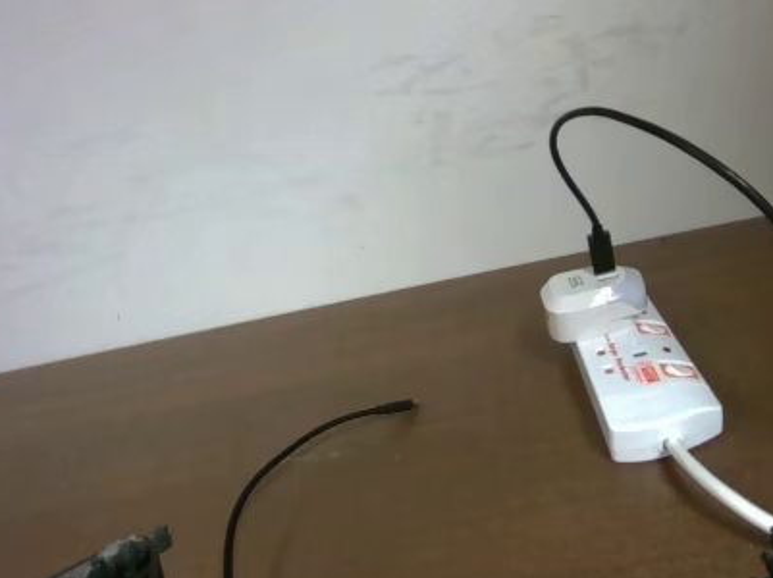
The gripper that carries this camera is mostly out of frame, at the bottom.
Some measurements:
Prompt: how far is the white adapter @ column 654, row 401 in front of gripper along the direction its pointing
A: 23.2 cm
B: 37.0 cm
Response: A: 23.2 cm

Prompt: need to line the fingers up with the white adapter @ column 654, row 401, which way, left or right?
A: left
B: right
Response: B: right

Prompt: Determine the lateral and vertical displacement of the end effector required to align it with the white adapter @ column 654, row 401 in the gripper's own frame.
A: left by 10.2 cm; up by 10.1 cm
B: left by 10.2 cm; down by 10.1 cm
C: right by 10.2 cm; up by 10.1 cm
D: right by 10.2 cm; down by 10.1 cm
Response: D: right by 10.2 cm; down by 10.1 cm

